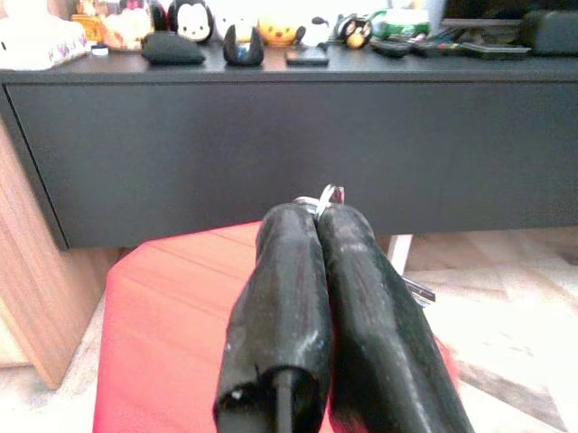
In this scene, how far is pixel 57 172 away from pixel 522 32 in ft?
3.346

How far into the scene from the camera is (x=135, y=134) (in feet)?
2.068

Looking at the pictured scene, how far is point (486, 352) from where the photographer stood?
2.685 ft

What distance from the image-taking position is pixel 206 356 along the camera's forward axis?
293 mm

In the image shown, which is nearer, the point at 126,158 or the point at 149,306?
the point at 149,306

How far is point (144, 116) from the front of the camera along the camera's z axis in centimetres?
61.7

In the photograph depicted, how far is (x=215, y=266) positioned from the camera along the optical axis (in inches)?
14.90

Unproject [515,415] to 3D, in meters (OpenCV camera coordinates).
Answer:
(0.442, 0.401, 0.703)

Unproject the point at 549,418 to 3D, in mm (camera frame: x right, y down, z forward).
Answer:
(504, 403, 698)

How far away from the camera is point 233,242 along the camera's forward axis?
0.409m

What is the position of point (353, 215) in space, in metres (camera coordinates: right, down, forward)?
(0.016, 0.002, 0.087)

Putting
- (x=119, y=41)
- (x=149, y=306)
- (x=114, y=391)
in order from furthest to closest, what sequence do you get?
(x=119, y=41)
(x=149, y=306)
(x=114, y=391)

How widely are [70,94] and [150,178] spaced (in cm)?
18.0

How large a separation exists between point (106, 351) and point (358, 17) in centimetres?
86.9

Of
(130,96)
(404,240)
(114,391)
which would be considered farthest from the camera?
(404,240)

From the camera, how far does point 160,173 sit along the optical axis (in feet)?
2.202

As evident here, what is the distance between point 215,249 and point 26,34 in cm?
46.0

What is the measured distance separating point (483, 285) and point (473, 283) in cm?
2.6

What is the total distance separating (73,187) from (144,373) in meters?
0.504

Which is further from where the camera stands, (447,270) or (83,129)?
(447,270)

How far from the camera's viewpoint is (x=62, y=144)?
0.625 meters

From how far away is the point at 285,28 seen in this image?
0.846 metres

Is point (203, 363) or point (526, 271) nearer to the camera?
point (203, 363)
